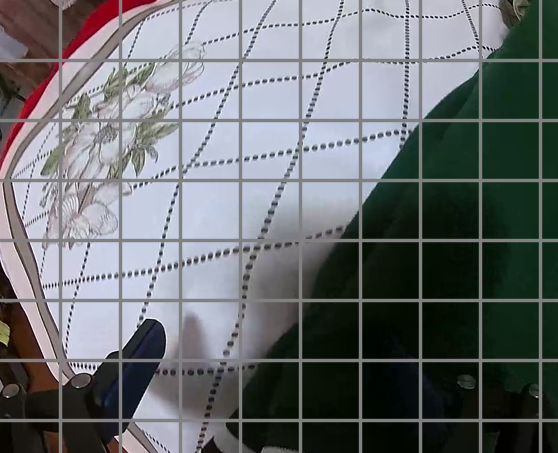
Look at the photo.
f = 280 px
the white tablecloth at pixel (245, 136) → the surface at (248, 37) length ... 0.088 m
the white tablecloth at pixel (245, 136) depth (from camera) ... 0.150 m
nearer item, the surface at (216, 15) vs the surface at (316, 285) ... The surface at (316, 285)
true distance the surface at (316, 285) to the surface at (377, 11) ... 0.199 m
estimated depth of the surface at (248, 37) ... 0.168 m
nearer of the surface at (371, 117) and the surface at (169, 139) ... The surface at (371, 117)
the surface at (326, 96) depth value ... 0.147 m
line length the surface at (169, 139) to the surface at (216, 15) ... 0.120 m
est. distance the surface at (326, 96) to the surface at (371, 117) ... 0.028 m
